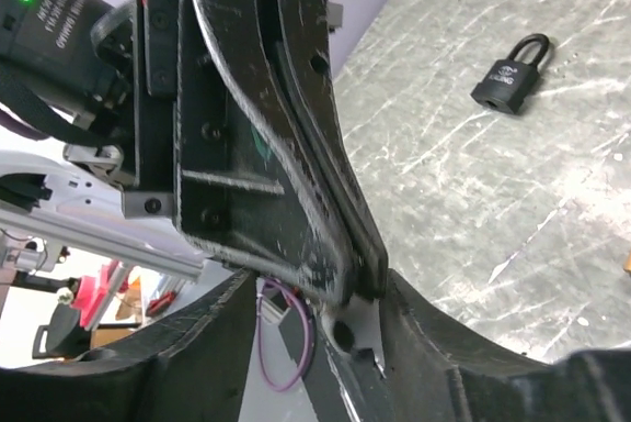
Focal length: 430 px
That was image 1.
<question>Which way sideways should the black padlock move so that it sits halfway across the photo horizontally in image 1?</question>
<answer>left</answer>
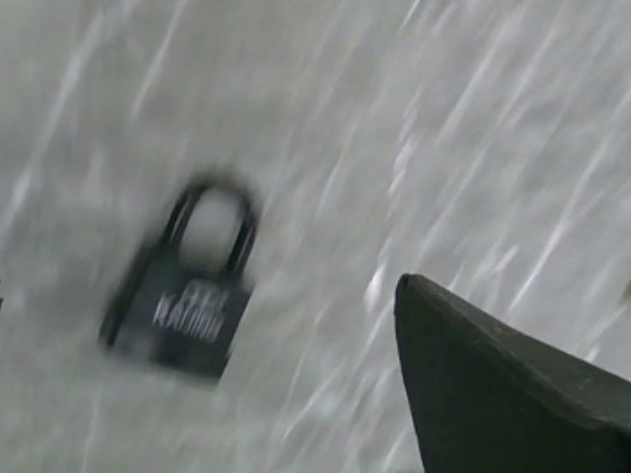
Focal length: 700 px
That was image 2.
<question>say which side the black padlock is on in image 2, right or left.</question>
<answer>left</answer>
